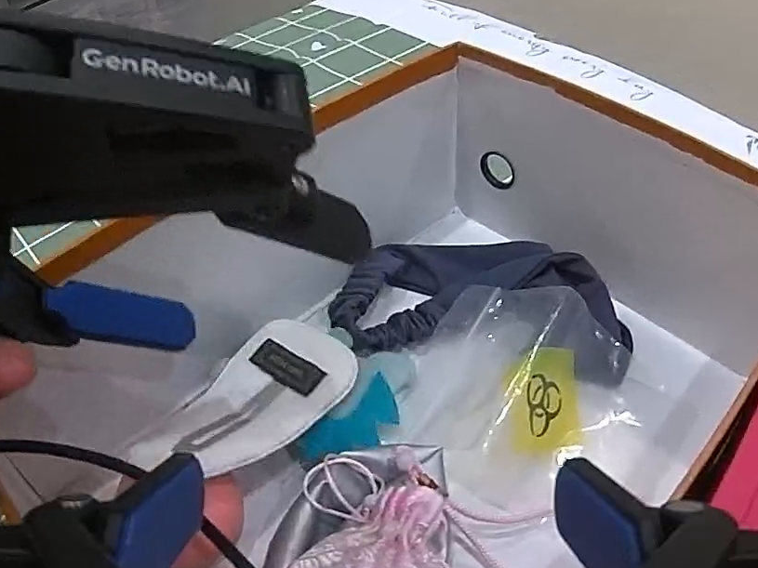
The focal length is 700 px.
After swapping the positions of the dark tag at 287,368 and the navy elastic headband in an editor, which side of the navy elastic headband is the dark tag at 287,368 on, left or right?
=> right
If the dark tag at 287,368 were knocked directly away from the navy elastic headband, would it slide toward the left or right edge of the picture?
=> left
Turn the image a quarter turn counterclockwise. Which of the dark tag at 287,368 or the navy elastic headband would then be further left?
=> the navy elastic headband
